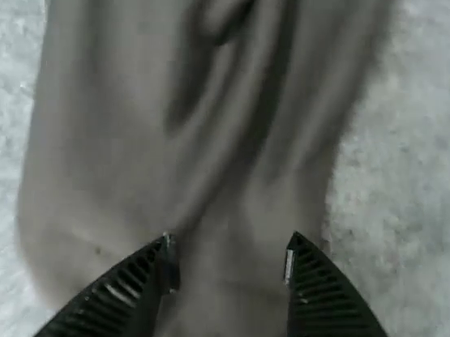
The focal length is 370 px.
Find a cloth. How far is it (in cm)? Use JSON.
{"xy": [190, 115], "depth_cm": 15.1}
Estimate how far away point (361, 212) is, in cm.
16.8
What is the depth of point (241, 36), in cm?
14.5
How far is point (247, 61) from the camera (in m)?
0.15
